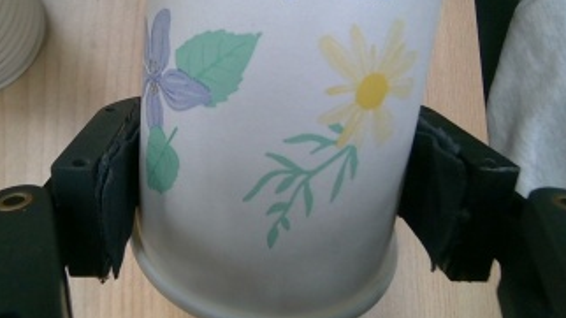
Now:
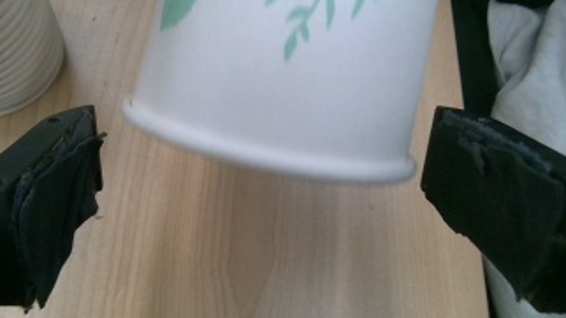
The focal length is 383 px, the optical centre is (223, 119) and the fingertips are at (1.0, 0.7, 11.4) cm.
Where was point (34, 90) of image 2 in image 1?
[20, 62]
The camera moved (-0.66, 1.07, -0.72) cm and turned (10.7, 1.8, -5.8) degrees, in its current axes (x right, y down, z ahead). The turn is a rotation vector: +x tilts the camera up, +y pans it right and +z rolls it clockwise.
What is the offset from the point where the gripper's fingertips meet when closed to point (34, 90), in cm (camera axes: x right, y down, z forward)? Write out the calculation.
Same point in image 1: (20, 62)
Lens distortion: small
With the camera's turn undone = (20, 62) rotated by (-10.7, -1.8, 5.8) degrees = (11, 113)
Parallax in x = 11 − 34 = -23 px
Pixels from centre = 11 − 223 = -212 px
Depth = (focal length × move right − pixels from centre × move ahead) / parallax = (383 × (-0.66) − (-212) × (-0.72)) / (-23) = (-252.78 − 152.64) / (-23) = -405.42 / (-23) = 17.6 cm
Right of the camera = (x − centre x) × depth / focal length = (34 − 223) × 17.6 / 383 = -8.7 cm
Down from the camera = (y − centre y) × depth / focal length = (90 − 119) × 17.6 / 383 = -1.3 cm
From the fingertips = (right, down, depth) − fingertips = (-8.7, -1.3, 17.6) − (1.0, 0.7, 11.4) = (-9.7, -2.0, 6.2) cm
Between the fingers? no
